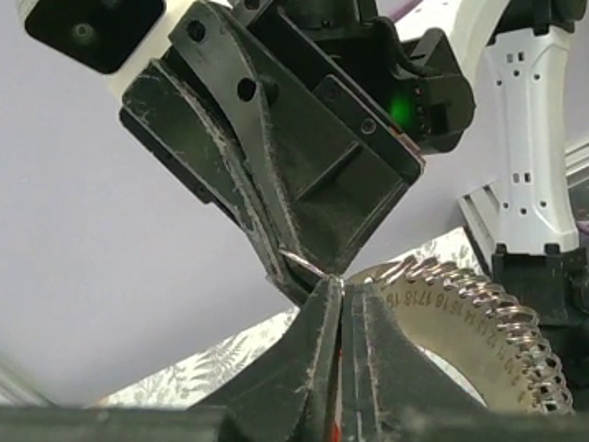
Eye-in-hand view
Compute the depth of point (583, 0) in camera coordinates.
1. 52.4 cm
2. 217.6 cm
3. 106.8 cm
1
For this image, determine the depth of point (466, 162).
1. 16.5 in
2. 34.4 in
2
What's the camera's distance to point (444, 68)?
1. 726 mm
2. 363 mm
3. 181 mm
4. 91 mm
2
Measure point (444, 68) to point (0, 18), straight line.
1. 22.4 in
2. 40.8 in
1
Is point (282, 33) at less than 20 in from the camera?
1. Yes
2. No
1
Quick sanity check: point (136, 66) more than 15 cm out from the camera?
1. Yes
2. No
1
